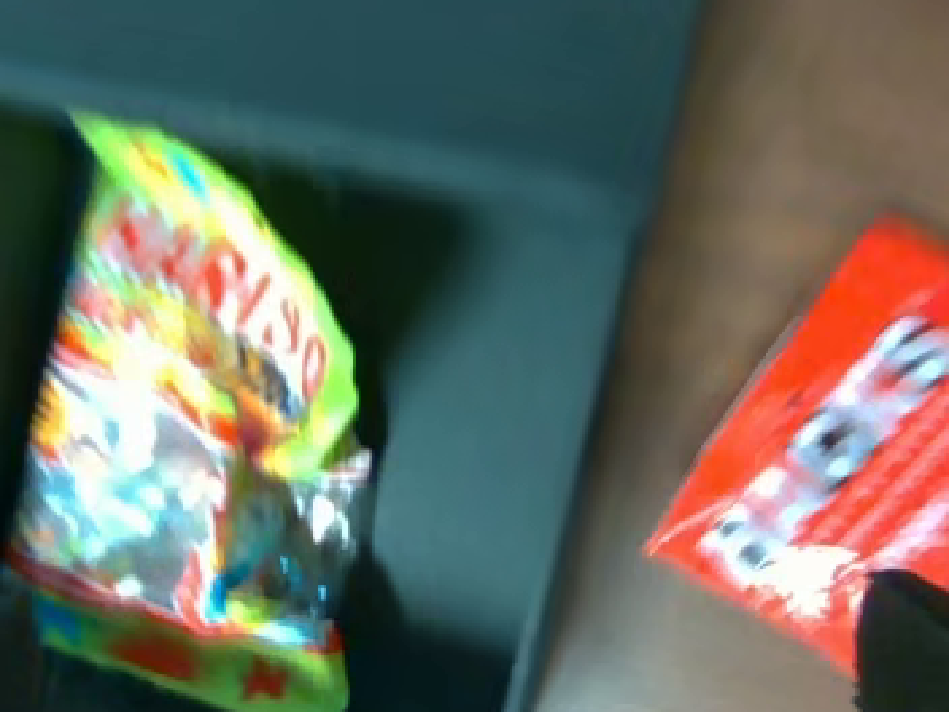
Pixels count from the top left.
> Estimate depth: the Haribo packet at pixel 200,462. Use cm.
Depth: 27 centimeters.
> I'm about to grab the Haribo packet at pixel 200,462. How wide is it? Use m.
The Haribo packet at pixel 200,462: about 0.11 meters.
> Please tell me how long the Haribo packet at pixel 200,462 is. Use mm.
Maybe 159 millimeters.
